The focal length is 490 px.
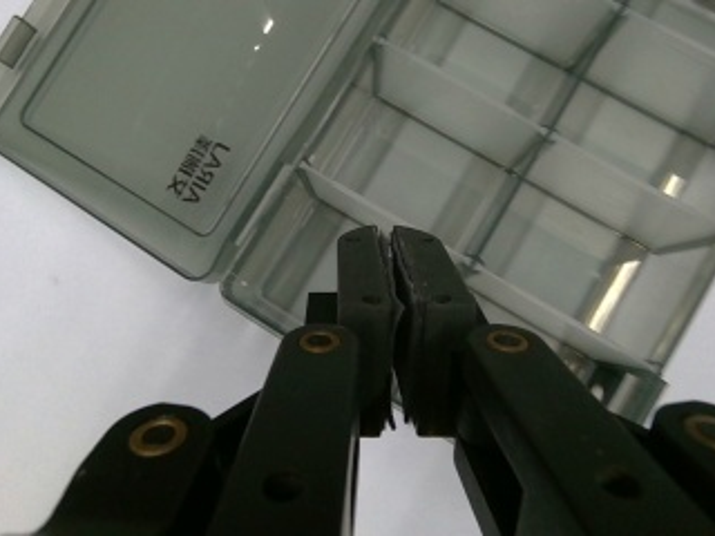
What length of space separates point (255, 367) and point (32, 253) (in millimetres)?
105

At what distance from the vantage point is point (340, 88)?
169mm

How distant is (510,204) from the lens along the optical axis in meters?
0.192

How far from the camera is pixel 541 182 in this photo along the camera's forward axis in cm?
18.6

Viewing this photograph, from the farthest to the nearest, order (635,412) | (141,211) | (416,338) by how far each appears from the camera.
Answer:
(141,211)
(635,412)
(416,338)

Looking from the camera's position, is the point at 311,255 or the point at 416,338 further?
the point at 311,255

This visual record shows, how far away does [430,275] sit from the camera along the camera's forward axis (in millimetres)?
92

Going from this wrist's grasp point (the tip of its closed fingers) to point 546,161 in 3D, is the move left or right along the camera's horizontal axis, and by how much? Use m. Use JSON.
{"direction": "right", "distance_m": 0.057}

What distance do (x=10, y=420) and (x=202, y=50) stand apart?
16.6 cm

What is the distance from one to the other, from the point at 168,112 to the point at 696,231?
0.627 feet

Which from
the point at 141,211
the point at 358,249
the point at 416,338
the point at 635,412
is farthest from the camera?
the point at 141,211

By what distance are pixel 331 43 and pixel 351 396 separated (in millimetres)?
157

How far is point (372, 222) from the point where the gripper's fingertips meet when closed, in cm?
6.6

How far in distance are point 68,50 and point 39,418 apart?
0.151 meters

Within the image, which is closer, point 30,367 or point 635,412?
point 635,412

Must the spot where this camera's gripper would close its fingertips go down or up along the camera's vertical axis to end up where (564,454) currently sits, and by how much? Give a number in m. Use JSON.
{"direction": "down", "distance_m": 0.018}

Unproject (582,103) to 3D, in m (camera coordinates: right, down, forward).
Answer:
(0.090, -0.066, 0.194)

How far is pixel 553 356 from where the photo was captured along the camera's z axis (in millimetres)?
72

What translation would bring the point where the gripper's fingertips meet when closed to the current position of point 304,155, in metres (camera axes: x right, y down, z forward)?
(-0.026, -0.039, 0.048)

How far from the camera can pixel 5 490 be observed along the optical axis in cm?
18.8

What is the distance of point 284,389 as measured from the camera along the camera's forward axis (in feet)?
0.212

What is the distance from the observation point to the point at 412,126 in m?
0.196

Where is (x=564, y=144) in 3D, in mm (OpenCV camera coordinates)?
(65, -39, 152)

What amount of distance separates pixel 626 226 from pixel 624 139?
37mm

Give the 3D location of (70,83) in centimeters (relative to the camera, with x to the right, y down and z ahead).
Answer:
(-11.7, -7.5, 19.6)

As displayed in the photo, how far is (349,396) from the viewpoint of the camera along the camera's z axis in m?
0.064

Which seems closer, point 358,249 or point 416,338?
point 416,338
